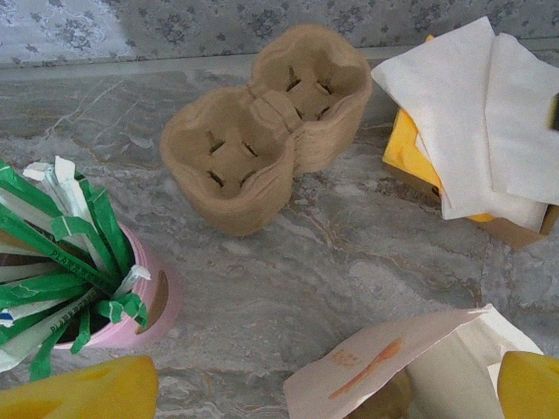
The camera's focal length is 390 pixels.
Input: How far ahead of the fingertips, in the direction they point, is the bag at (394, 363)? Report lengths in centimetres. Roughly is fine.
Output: 8cm.
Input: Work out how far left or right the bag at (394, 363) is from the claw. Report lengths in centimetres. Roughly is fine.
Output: Right by 4cm.
